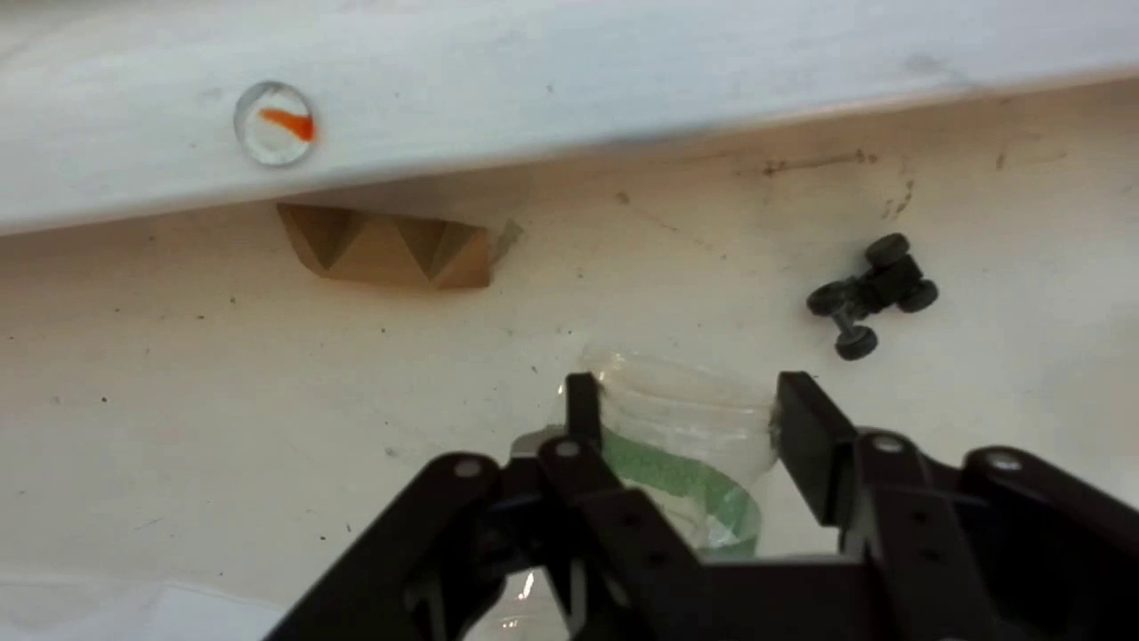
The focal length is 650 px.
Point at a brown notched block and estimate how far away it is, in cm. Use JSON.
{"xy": [358, 246], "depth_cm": 20.0}
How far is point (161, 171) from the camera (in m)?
0.144
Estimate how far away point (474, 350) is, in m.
0.228
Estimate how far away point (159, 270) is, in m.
0.224
